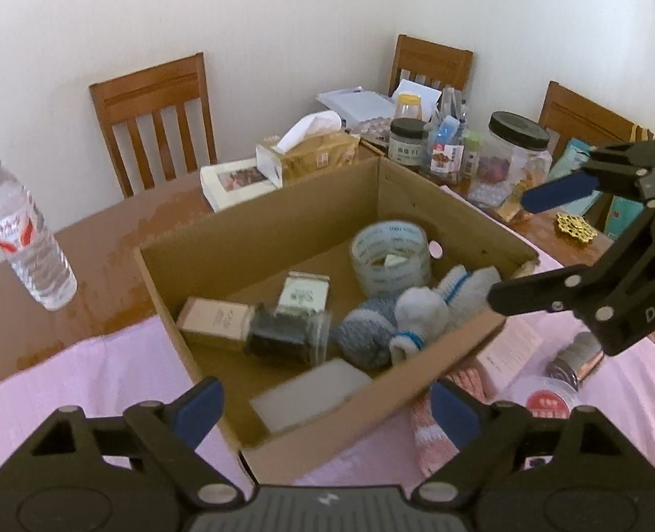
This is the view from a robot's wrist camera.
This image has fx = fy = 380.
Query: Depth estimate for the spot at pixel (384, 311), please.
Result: About 33.9 centimeters
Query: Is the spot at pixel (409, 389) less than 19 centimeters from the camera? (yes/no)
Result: No
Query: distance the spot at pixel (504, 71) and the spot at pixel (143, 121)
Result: About 123.8 centimeters
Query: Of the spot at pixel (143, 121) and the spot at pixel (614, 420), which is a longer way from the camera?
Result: The spot at pixel (143, 121)
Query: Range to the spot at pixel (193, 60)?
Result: About 104.8 centimeters
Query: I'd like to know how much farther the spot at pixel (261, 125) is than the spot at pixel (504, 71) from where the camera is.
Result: About 25.8 centimeters
